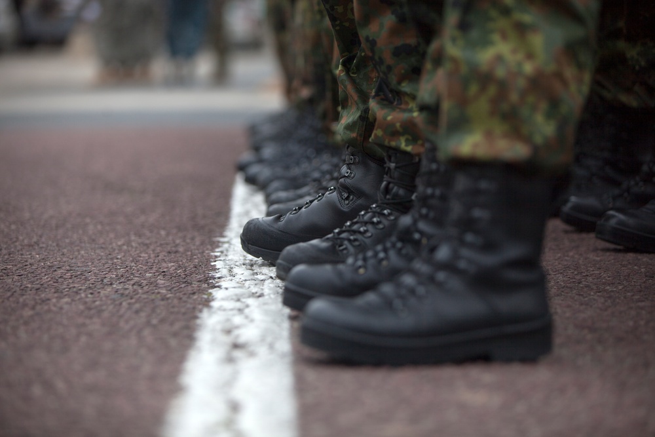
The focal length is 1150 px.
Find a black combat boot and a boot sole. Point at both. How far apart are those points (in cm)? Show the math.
Black combat boot: at (456, 285), depth ≈ 136.0 cm
Boot sole: at (431, 347), depth ≈ 134.9 cm
Difference across the image ≈ 7.7 cm
Depth difference = 136.0 - 134.9 = 1.1 cm
Total distance = √(difference across the image² + depth difference²) = √(7.7² + 1.1²) = 7.8 cm
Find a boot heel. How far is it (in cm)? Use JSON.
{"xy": [523, 345], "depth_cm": 136.1}
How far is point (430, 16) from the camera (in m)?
1.442
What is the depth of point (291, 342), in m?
1.428
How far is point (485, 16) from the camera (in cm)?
131.4
